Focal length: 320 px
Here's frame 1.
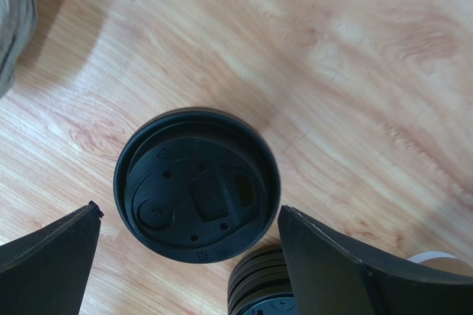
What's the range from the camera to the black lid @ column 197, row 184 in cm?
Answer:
It's 15.5 cm away.
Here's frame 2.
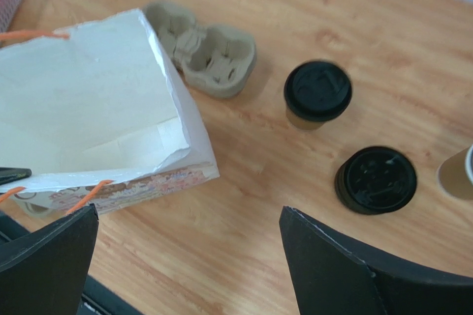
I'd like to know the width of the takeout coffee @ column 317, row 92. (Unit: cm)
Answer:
Around 8.7 cm across.
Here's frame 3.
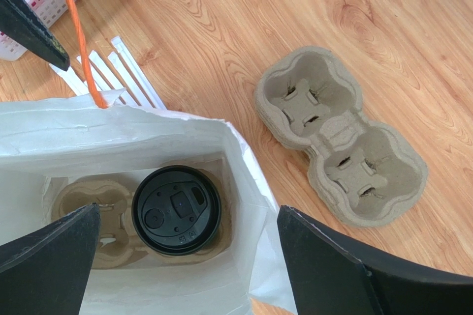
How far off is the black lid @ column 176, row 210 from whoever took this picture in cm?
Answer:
Looks like 30.3 cm.
